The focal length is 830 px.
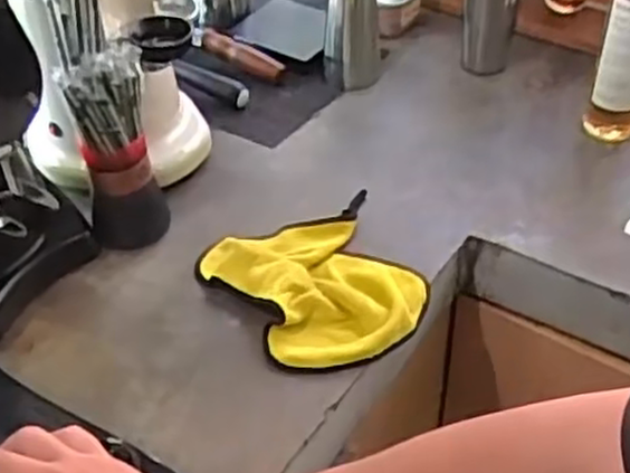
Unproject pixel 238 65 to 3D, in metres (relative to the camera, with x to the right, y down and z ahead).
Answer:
(-0.105, -0.235, 1.168)

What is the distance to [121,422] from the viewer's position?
0.764 metres

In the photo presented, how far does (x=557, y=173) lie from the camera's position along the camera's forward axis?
40.63 inches

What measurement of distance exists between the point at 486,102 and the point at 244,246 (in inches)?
17.24

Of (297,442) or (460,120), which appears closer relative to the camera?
(297,442)

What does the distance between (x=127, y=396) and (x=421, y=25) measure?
773mm

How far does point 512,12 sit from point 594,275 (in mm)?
449

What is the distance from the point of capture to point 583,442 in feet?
1.236

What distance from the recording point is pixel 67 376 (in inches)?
32.05

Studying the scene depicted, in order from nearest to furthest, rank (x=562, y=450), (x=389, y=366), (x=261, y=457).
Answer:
(x=562, y=450)
(x=261, y=457)
(x=389, y=366)

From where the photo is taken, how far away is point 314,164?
3.452ft

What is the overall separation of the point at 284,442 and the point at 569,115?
60.8cm

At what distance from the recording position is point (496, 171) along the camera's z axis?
1042 mm

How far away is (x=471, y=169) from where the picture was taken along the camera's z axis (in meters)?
1.042

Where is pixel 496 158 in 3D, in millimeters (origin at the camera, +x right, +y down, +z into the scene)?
(229, -98, 1059)

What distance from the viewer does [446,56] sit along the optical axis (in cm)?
124.5

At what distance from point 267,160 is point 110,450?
58.2cm

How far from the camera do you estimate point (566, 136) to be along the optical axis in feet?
3.541

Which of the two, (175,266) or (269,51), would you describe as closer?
(175,266)

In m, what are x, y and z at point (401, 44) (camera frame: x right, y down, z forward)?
(0.128, -0.282, 1.249)

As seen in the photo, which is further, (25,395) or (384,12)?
(384,12)

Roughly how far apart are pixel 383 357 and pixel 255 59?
53.2cm

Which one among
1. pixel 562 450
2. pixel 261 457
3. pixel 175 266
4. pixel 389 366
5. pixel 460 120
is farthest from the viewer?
pixel 460 120
